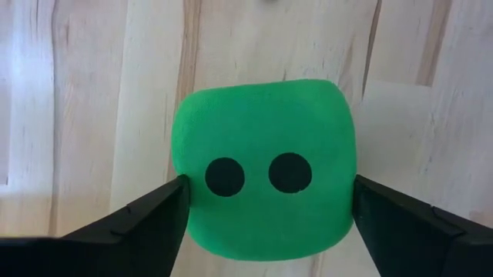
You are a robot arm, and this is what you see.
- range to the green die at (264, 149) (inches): 3.9
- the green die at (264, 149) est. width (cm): 6.7
